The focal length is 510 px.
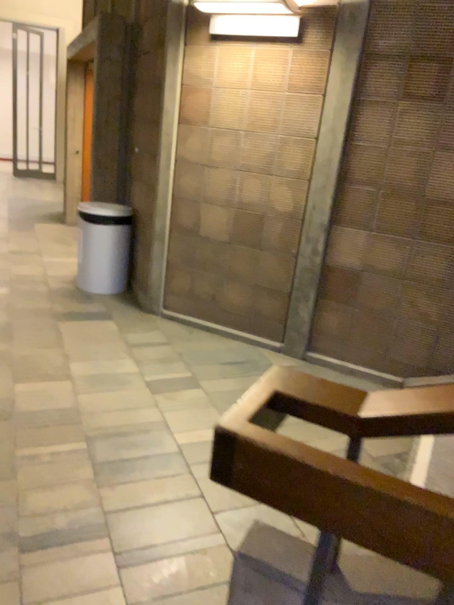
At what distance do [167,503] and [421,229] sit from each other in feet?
6.85

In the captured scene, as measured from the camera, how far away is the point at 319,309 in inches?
134

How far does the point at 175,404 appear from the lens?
2766 millimetres

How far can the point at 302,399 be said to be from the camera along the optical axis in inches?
39.8

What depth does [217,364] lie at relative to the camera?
331 cm

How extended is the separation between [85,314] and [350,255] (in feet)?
6.63

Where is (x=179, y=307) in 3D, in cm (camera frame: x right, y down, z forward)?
(-36, 9, 392)

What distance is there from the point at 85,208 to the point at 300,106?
2018 mm

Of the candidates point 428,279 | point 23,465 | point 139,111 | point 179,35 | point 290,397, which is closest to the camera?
point 290,397

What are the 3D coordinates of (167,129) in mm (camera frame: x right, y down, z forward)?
(-413, -1176, 3594)

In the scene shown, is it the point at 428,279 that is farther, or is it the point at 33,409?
the point at 428,279

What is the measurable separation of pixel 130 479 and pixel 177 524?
32 centimetres

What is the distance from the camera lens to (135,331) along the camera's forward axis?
3.66 m

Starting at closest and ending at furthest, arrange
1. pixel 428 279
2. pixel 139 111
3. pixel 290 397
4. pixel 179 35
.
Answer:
pixel 290 397
pixel 428 279
pixel 179 35
pixel 139 111

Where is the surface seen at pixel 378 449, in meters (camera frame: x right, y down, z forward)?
(0.76, 0.76, 2.52)

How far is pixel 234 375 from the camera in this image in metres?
3.17

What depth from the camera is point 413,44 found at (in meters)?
2.81

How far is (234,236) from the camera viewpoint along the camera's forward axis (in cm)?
357

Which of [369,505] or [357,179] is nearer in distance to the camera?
[369,505]

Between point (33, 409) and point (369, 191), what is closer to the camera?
point (33, 409)

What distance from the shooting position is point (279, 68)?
125 inches

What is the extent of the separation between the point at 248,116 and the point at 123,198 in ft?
5.94

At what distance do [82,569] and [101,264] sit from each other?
292cm
